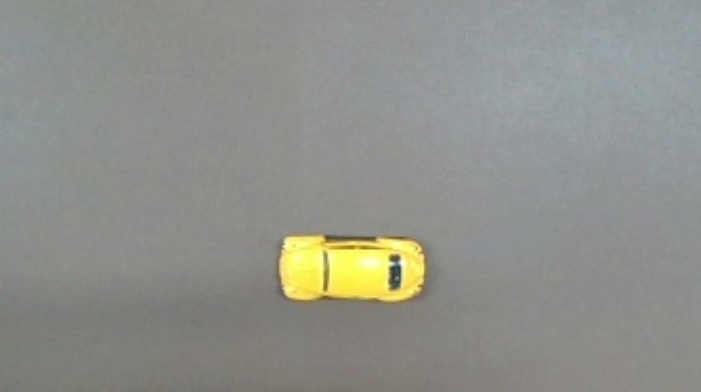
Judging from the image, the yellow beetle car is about 4.1 inches long.
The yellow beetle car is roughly 1.7 inches across.
